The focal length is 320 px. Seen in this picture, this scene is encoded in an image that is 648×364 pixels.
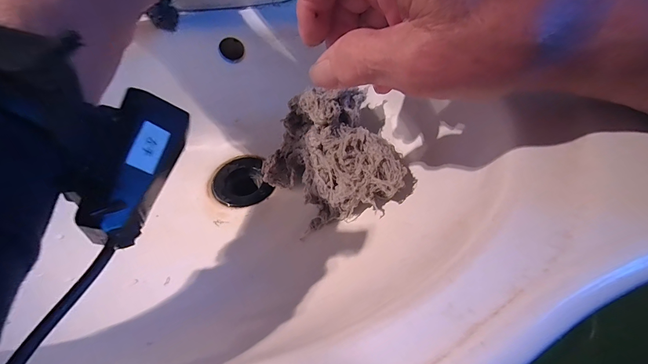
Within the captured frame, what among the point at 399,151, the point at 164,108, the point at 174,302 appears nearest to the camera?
the point at 164,108

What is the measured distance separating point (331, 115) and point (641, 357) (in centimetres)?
77.7

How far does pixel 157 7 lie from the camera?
244 mm

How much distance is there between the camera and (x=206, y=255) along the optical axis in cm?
25.2

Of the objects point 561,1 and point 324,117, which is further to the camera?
point 324,117

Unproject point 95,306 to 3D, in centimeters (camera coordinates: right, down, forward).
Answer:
(-13.9, 7.6, 19.7)

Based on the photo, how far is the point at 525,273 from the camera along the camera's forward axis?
0.415 feet

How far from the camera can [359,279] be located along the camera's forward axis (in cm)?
19.2

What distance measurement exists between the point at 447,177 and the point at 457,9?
0.119m

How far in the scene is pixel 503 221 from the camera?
14.5cm

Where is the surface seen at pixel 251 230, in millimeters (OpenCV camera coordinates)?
(-61, 41, 273)

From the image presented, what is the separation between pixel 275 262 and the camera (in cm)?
23.9

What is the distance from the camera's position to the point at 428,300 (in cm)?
12.2

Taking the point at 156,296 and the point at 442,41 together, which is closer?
the point at 442,41

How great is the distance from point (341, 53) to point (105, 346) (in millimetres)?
195

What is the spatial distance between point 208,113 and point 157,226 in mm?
123

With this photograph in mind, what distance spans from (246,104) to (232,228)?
129mm

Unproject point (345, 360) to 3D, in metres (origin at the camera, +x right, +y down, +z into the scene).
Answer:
(0.007, 0.060, 0.109)

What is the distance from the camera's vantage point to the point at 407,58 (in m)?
0.141

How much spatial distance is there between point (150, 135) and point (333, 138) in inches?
5.26

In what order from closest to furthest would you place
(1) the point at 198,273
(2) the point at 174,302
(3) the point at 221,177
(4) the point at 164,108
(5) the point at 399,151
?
(4) the point at 164,108, (2) the point at 174,302, (1) the point at 198,273, (5) the point at 399,151, (3) the point at 221,177

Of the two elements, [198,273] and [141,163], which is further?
[198,273]

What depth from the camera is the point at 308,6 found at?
0.179 metres
